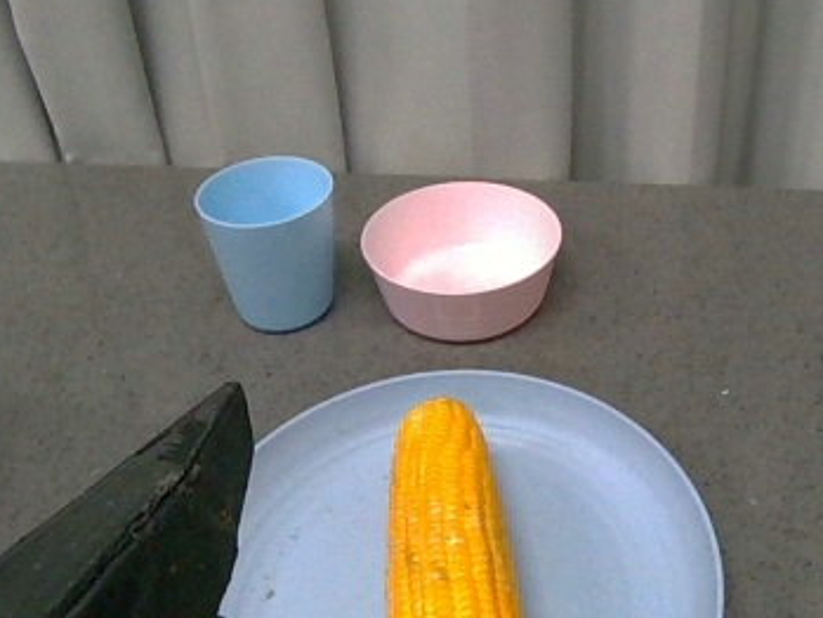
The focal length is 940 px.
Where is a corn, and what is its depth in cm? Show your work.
Position in the image: (451, 574)
Edges: (387, 573), (515, 573)
Size in pixels = 515 - 387 = 128 px
Physical size ≈ 4.9 cm
Depth = focal length · physical size / size in pixels = 940 · 4.9 / 128 = 36.0 cm
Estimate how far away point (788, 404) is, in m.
0.502
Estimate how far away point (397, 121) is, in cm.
71.0
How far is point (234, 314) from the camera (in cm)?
57.1
